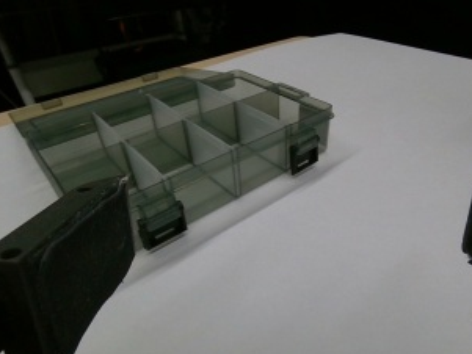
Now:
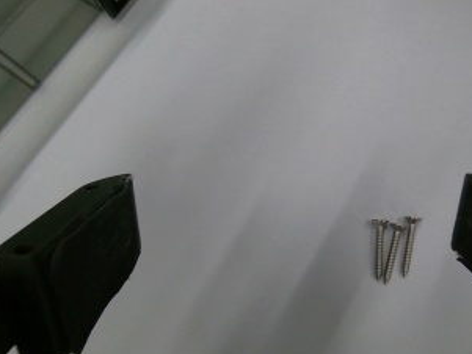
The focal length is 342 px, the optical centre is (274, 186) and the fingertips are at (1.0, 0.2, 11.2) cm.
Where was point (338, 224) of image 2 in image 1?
[443, 319]
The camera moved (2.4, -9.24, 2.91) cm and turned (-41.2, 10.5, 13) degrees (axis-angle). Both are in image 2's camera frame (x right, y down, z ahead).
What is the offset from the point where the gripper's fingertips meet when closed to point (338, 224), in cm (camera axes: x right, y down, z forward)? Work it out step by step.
Same point in image 1: (443, 319)
Lens distortion: small
With the camera's turn undone = (443, 319) rotated by (41.2, -10.5, -13) degrees = (368, 29)
Disparity in y = 29 - 224 = -195 px
Pixels from centre = 29 - 186 = -157 px
Depth = (focal length * move down - pixels from centre * move ahead) / disparity = (342 * (-9.24) - (-157) * 2.91) / (-195) = (-3160.08 - (-456.87)) / (-195) = -2703.21 / (-195) = 13.9 cm
Right of the camera = (x - centre x) * depth / focal length = (338 - 274) * 13.9 / 342 = 2.6 cm
Down from the camera = (y - centre y) * depth / focal length = (224 - 186) * 13.9 / 342 = 1.5 cm
From the fingertips = (right, down, depth) - fingertips = (2.6, 1.5, 13.9) - (1.0, 0.2, 11.2) = (1.6, 1.3, 2.7) cm
Between the fingers? no
